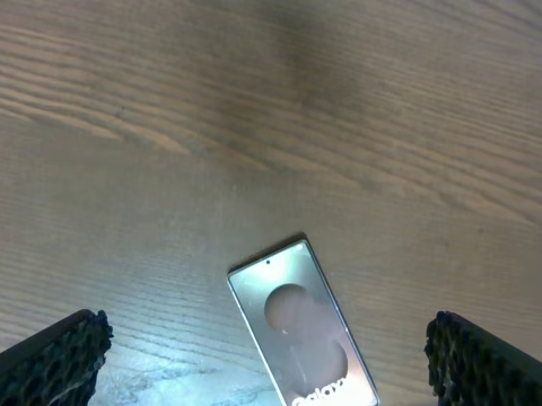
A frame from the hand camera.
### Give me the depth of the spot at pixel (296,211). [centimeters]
33.7 cm.

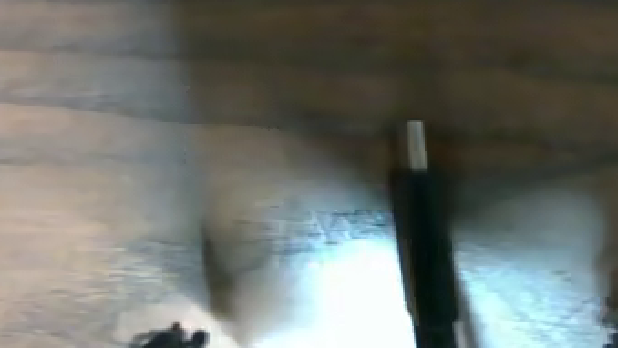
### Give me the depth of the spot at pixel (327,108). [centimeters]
9.0 cm.

